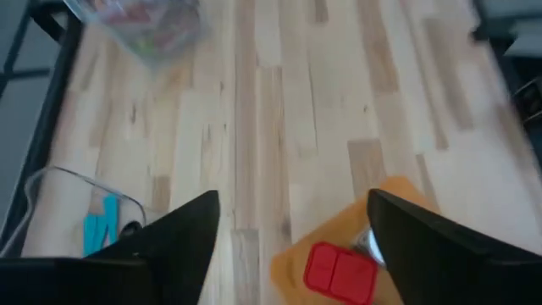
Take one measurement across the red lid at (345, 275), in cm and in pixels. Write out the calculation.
Actual span ≈ 6.6 cm
Edge pixels: (306, 265), (375, 284)
Span in pixels = √((375 - 306)² + (284 - 265)²) = 72 px
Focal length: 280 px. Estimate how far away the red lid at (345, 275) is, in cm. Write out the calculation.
Depth = focal length × actual span / span in pixels = 280 × 6.6 / 72 = 25.7 cm
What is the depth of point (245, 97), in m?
0.44
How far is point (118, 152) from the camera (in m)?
0.44
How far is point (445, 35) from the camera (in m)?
0.43
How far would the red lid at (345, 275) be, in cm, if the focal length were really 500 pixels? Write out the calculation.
Depth = focal length × actual span / span in pixels = 500 × 6.6 / 72 = 45.8 cm
